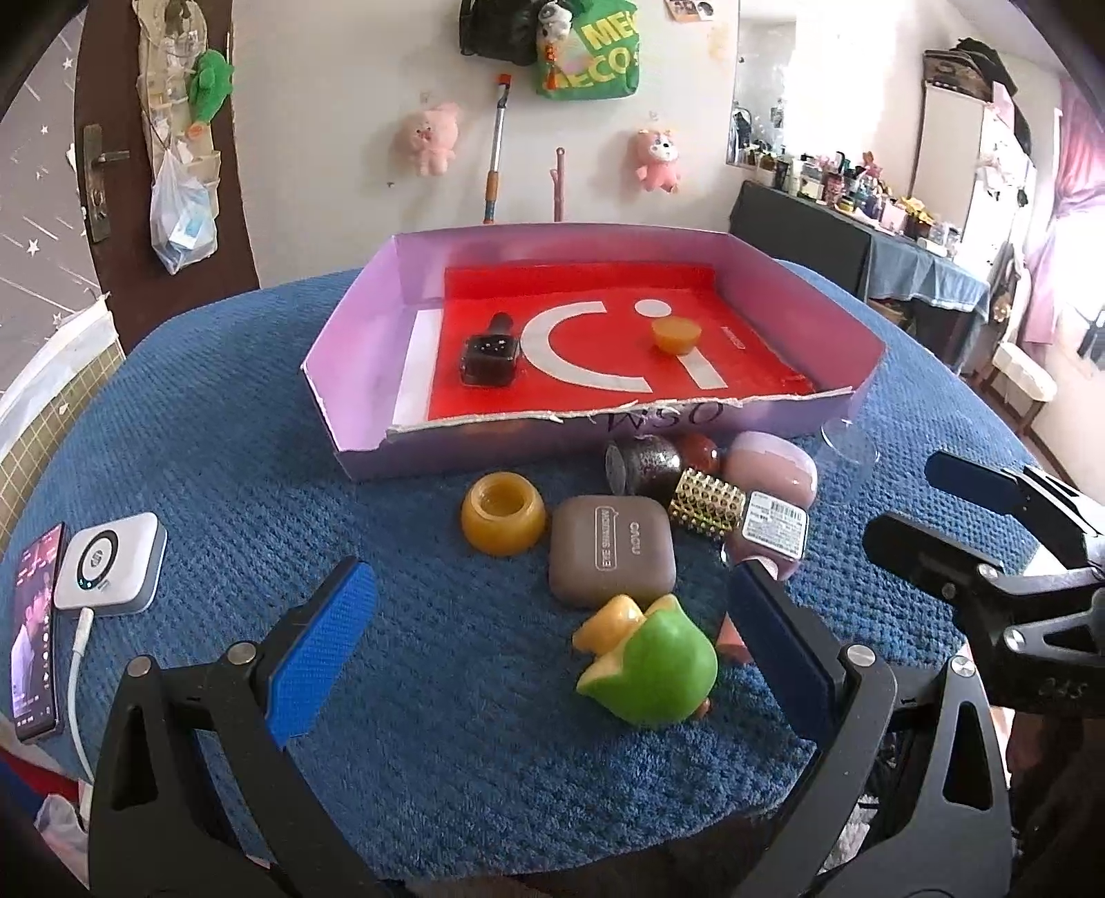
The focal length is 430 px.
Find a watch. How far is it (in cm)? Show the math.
Position in the image: (489, 356)
Edge pixels: (463, 347), (519, 351)
Size in pixels = √((519 − 463)² + (351 − 347)²) = 56 px
Actual size ≈ 3.5 cm
Distance from the camera = focal length × actual size ÷ size in pixels = 430 × 3.5 ÷ 56 = 26.9 cm
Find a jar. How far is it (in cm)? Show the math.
Position in the image: (503, 513)
Edge pixels: (460, 528), (543, 500)
Size in pixels = √((543 − 460)² + (528 − 500)²) = 88 px
Actual size ≈ 3.6 cm
Distance from the camera = focal length × actual size ÷ size in pixels = 430 × 3.6 ÷ 88 = 17.6 cm
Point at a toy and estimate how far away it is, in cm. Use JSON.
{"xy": [650, 667], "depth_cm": 10.8}
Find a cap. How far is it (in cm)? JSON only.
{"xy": [675, 336], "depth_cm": 28.9}
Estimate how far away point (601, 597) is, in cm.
14.8
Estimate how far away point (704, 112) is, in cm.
114.2
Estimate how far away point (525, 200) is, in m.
1.26
